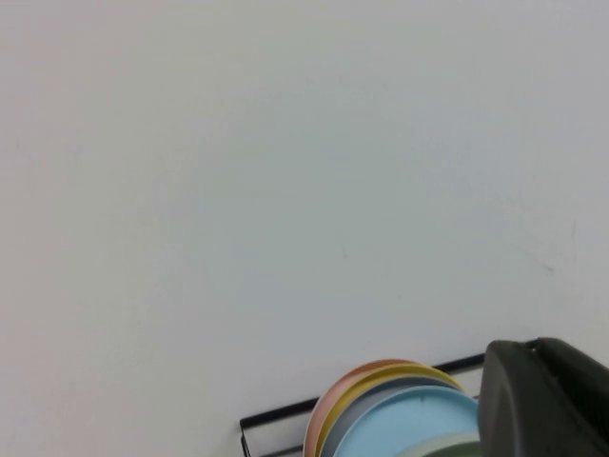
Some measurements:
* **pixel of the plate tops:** <400, 410>
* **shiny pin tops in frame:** no
